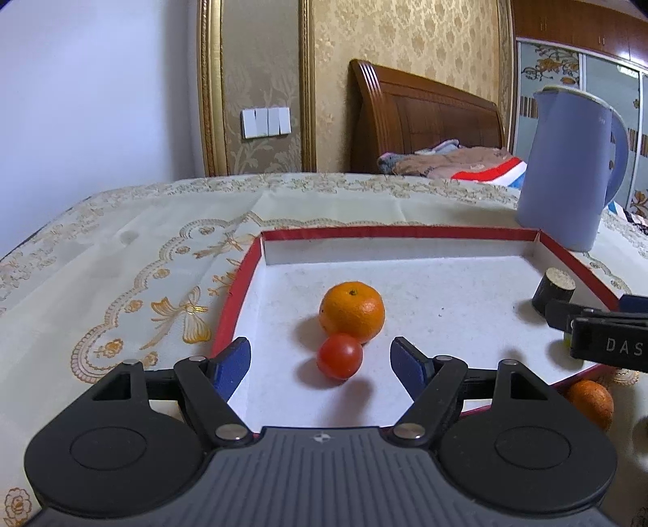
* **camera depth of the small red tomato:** 16 cm
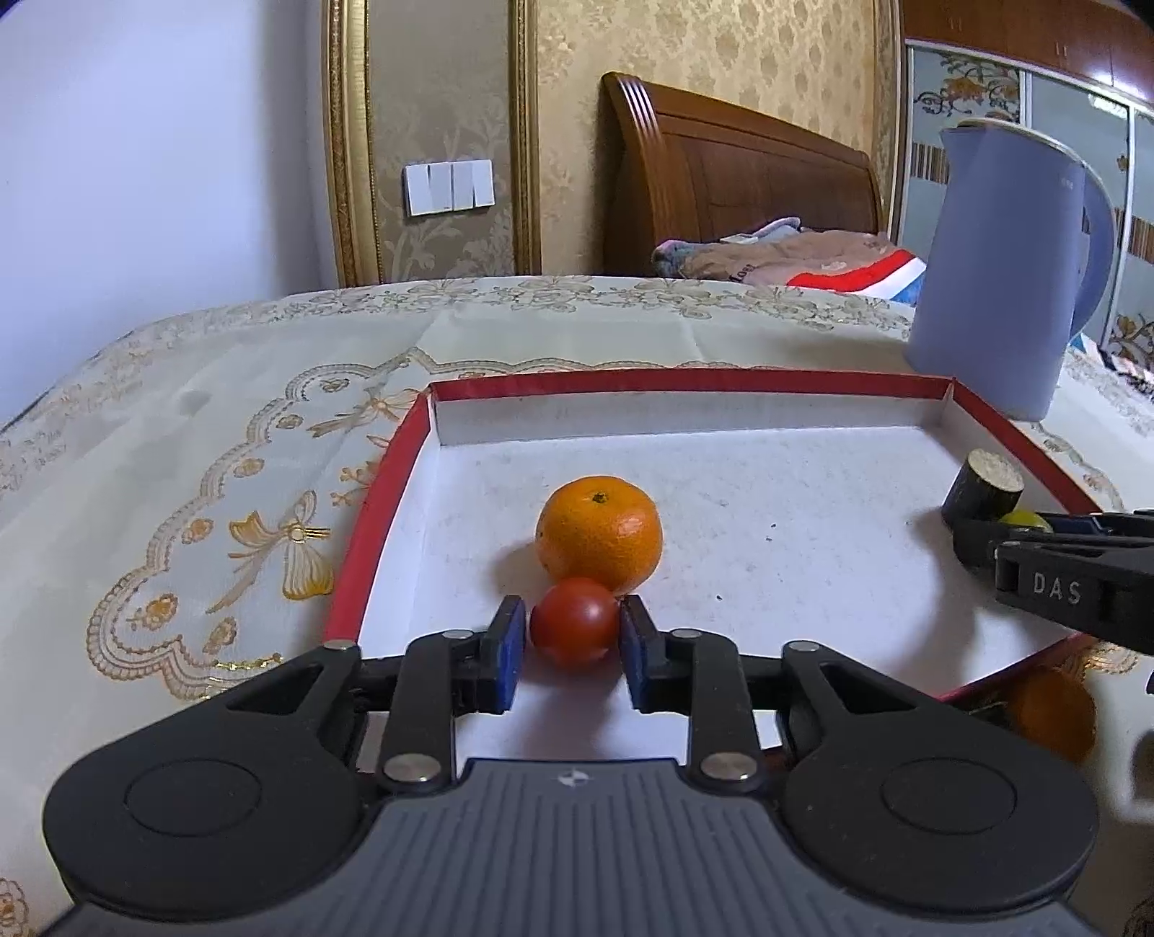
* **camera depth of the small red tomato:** 15 cm
